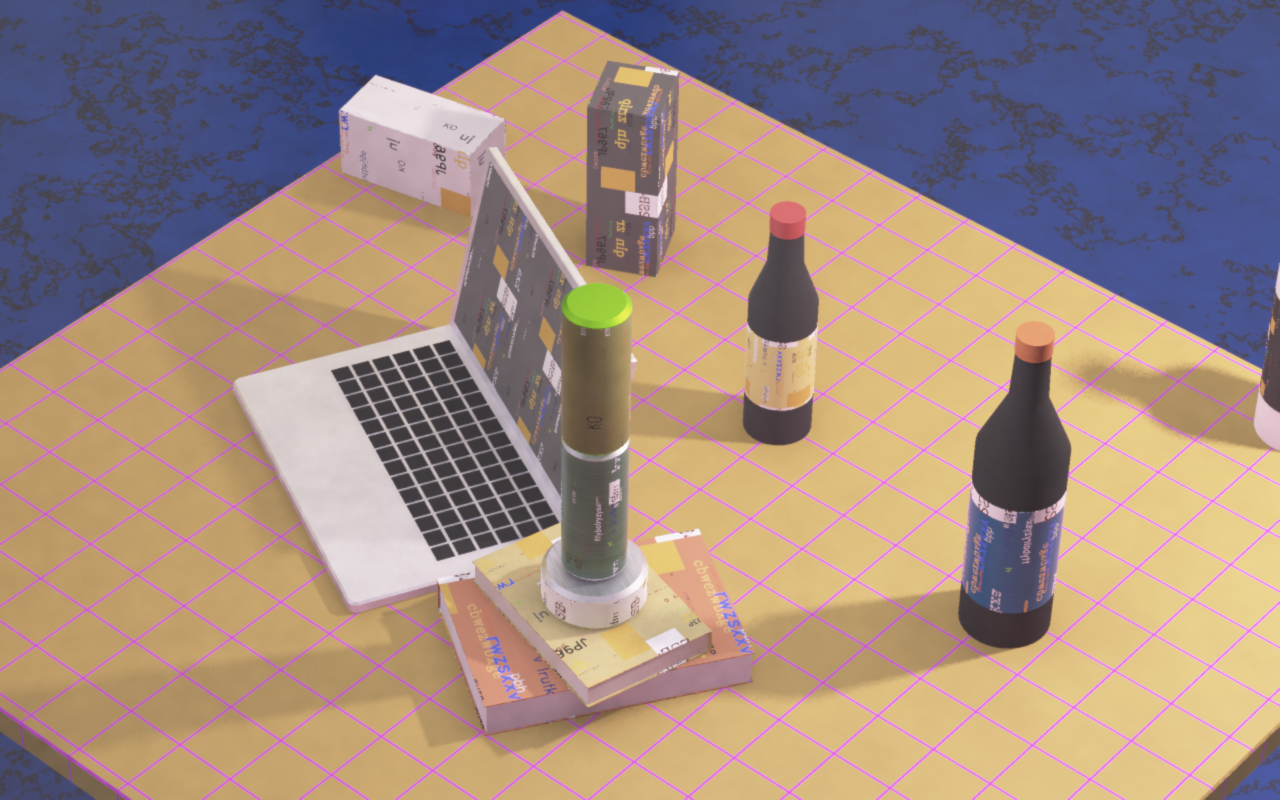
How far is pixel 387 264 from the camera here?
11.091ft

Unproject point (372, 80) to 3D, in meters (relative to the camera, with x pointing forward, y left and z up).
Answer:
(3.473, 0.251, 0.299)

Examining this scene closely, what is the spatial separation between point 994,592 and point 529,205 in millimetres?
518

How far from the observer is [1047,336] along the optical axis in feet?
9.330

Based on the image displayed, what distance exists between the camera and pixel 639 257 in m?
3.361

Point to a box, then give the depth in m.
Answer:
[418,143], 3.411 m

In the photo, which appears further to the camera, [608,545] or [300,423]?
[300,423]

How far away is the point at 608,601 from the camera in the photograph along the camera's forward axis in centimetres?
292.2

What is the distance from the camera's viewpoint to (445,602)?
299.8 centimetres

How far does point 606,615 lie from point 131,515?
44.9 cm

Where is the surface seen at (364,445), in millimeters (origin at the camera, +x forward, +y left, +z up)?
(3173, 236, -39)

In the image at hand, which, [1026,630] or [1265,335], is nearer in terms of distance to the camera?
[1026,630]

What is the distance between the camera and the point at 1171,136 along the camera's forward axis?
179.47 inches

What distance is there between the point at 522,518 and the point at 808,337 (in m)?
0.286

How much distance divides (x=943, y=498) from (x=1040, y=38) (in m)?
1.673

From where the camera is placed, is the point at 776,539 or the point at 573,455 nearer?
the point at 573,455

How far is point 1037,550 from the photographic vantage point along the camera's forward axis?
2947 millimetres

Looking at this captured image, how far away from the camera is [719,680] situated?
2969 millimetres
